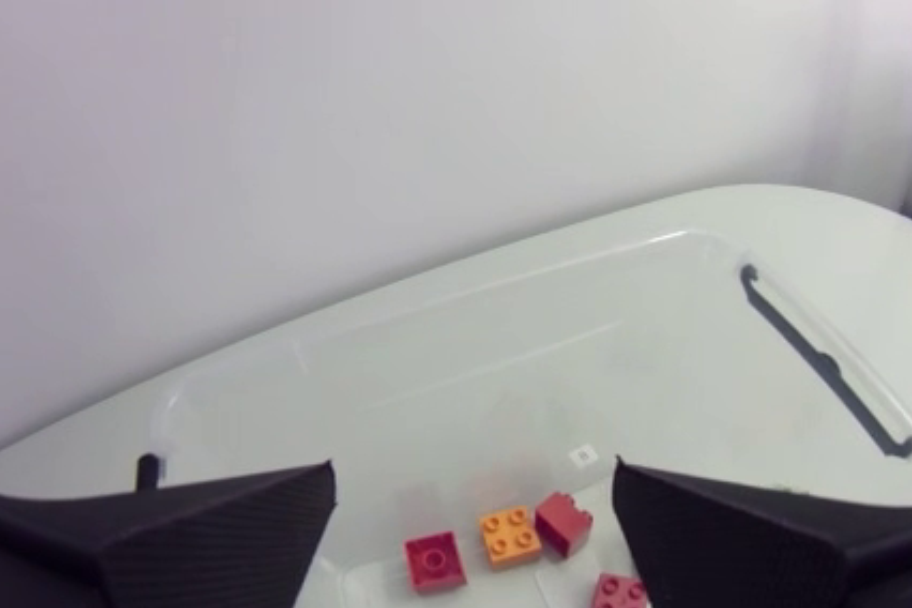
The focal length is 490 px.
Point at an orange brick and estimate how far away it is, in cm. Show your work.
Pixel: (508, 534)
Edge pixels: (482, 544), (534, 530)
Apparent span = √((534 − 482)² + (544 − 530)²) = 54 px
Real span ≈ 3.3 cm
Depth = focal length × real span / apparent span = 490 × 3.3 / 54 = 29.9 cm
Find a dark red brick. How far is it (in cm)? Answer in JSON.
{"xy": [561, 525], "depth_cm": 27.4}
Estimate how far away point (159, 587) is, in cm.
4.5
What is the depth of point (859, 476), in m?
0.287
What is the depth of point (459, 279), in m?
0.497
